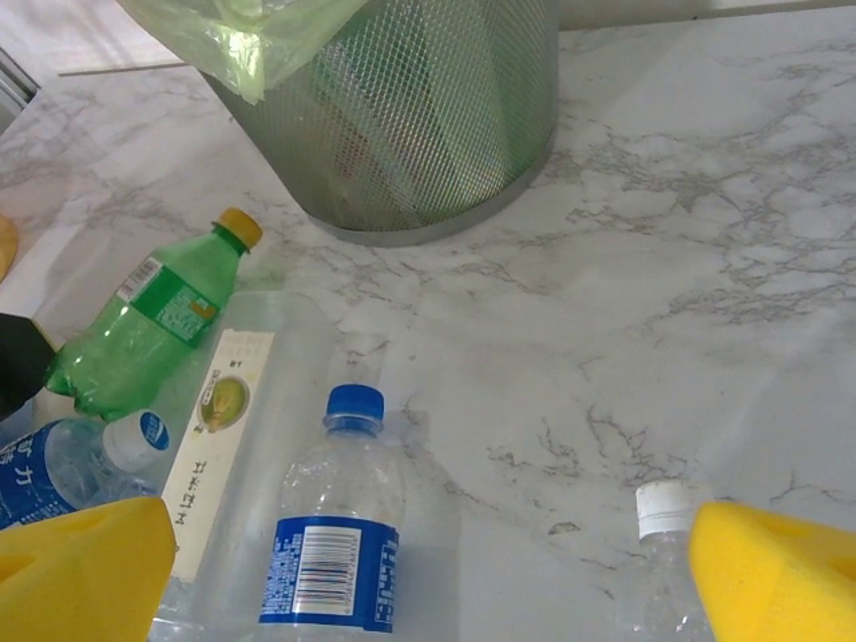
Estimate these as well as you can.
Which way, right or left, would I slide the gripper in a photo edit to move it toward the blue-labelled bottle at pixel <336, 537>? left
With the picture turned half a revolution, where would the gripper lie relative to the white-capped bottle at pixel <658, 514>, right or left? right
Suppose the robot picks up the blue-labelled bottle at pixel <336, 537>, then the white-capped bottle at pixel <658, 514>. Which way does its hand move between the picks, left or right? right
